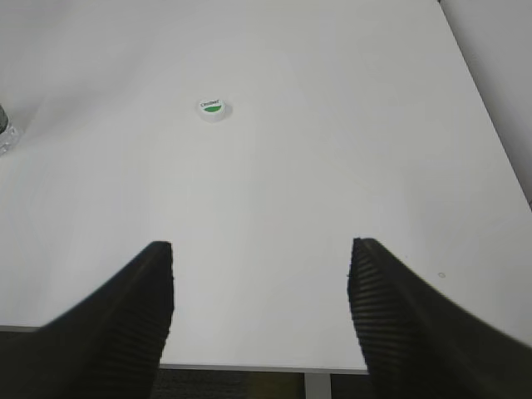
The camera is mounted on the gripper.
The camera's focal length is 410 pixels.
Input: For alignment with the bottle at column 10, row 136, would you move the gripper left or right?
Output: Should be left.
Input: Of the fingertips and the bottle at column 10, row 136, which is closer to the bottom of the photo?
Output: The fingertips are nearer the bottom of the photo than the bottle at column 10, row 136.
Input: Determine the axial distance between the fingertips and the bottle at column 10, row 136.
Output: 32.3 centimeters.
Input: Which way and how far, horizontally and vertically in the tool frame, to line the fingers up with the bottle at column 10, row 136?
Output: Shift 26.1 centimeters left and 6.1 centimeters down.
